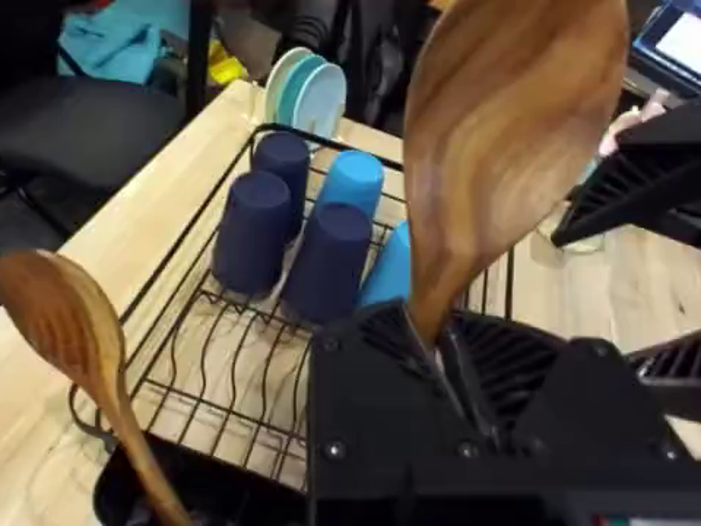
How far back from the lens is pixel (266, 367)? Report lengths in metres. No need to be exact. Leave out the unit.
0.49
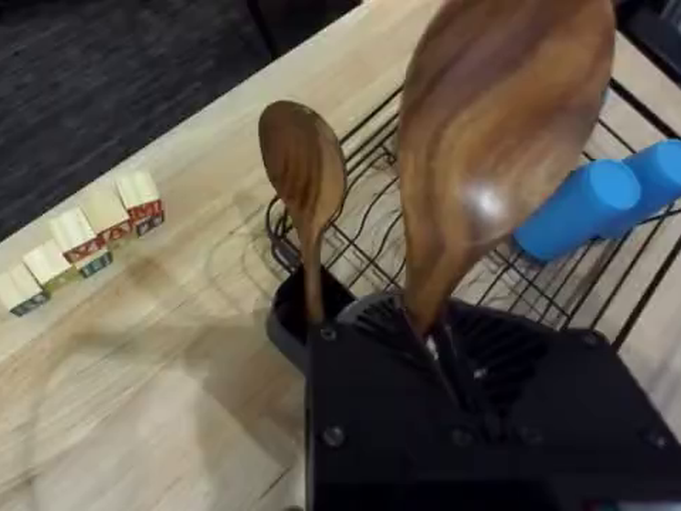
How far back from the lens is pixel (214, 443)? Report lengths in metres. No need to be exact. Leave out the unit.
0.43
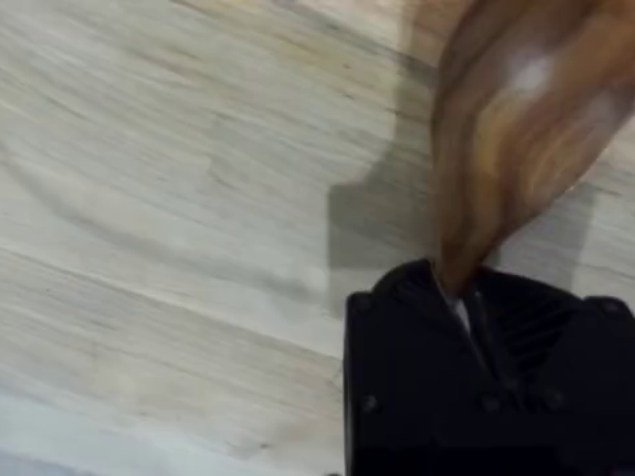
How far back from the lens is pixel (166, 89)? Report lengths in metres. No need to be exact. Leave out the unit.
0.18
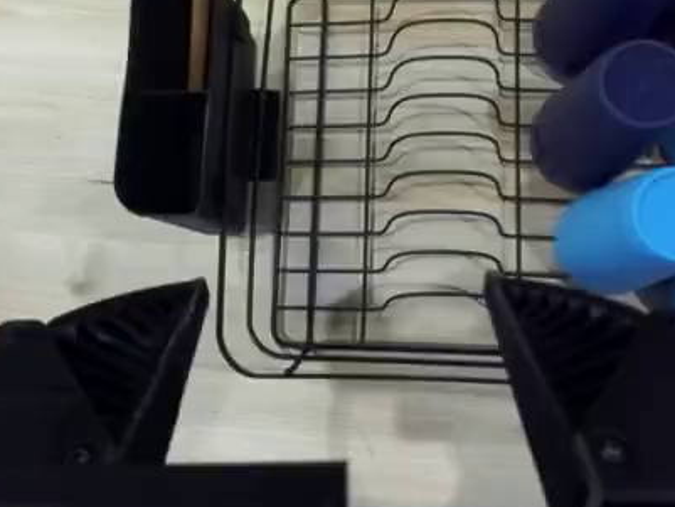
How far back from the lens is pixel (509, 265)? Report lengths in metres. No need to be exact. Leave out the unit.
0.45
